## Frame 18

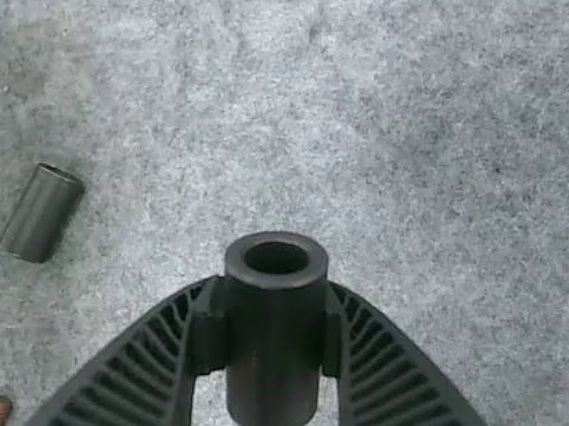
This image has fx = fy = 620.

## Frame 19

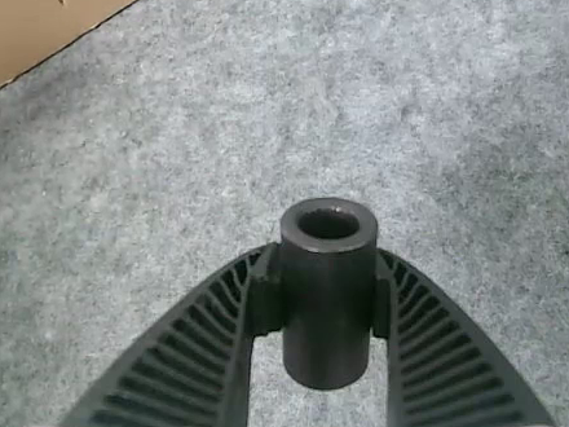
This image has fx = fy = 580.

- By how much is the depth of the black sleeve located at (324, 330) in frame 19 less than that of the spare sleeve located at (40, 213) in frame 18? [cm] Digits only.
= 11.4
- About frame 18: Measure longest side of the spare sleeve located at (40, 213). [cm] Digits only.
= 3.6
